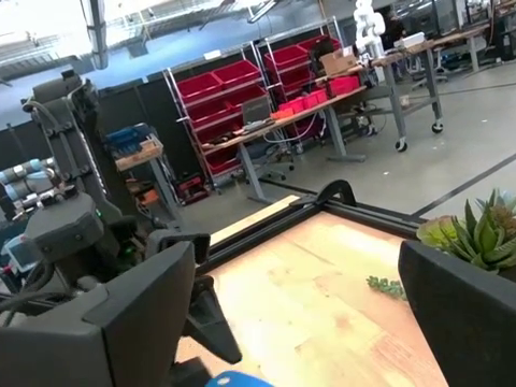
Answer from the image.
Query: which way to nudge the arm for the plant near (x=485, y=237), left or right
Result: right
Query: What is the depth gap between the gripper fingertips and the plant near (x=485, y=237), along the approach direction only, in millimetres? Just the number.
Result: 194
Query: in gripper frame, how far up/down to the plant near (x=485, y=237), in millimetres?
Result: 95 down
